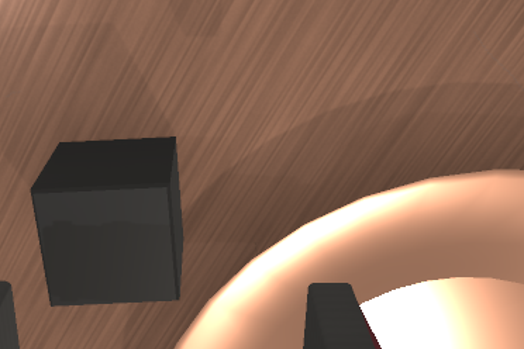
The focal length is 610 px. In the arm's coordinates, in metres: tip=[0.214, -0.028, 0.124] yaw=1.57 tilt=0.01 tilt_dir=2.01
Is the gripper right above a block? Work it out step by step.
Block: at (110, 221)
Spot straight below the gripper: (167, 256)
Offset right in the picture ≈ -0.015 m
Offset up in the picture ≈ 0.010 m
Picture right, in the arm's axes = (cos(yaw), sin(yaw)) = (cos(1.57), sin(1.57)) = (0.001, 1.000)
Picture up, in the arm's axes = (-sin(yaw), cos(yaw)) = (-1.000, 0.001)
Move = offset right · picture right + offset up · picture up = -0.015 · (0.001, 1.000) + 0.010 · (-1.000, 0.001) = (-0.010, -0.015) m
New position = tip + move = (0.214, -0.028) + (-0.010, -0.015) = (0.204, -0.043) m
Length of the move = √((-0.010)² + (-0.015)²) = 0.018 m
Lined up (within 0.02 m)? 0.018 < 0.02, so yes
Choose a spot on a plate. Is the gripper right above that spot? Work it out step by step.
Plate: at (451, 300)
Spot straight below the gripper: (167, 256)
Offset right in the picture ≈ 0.095 m
Offset up in the picture ≈ -0.037 m
Picture right, in the arm's axes = (cos(yaw), sin(yaw)) = (cos(1.57), sin(1.57)) = (0.001, 1.000)
Picture up, in the arm's axes = (-sin(yaw), cos(yaw)) = (-1.000, 0.001)
Move = offset right · picture right + offset up · picture up = 0.095 · (0.001, 1.000) + (-0.037) · (-1.000, 0.001) = (0.037, 0.095) m
New position = tip + move = (0.214, -0.028) + (0.037, 0.095) = (0.251, 0.067) m
Length of the move = √(0.037² + 0.095²) = 0.102 m
Lined up (within 0.02 m)? 0.102 ≥ 0.02, so no
